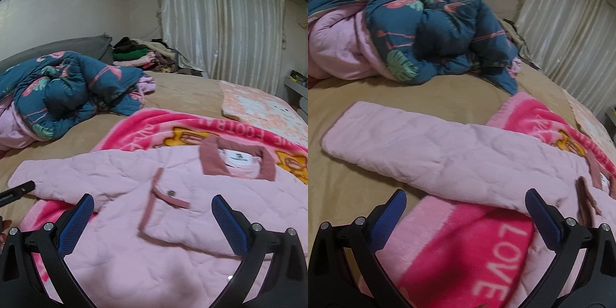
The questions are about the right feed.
Input: Let me know the depth of the surface at (x=521, y=146). Roughly is fine. Write numbers in words.
Output: Two hundred sixty-one millimetres.
Input: Given the surface at (x=505, y=241) and the surface at (x=546, y=187), return the one closer to the camera.
Output: The surface at (x=505, y=241).
Input: Determine whether the surface at (x=507, y=171) is located at a distance greater than 100 millimetres from the camera. Return a boolean.
Output: True
Input: Quick one: depth of the surface at (x=349, y=196)? Roughly is fine. Write numbers in words.
Output: One hundred sixty-five millimetres.
Input: Depth to the surface at (x=382, y=171), please. Roughly is fine. Write numbers in words.
Output: One hundred seventy-nine millimetres.
Input: So how far away from us is the surface at (x=525, y=252) in this picture? Roughly is fine. Write numbers in words.
Output: One hundred seventy-one millimetres.
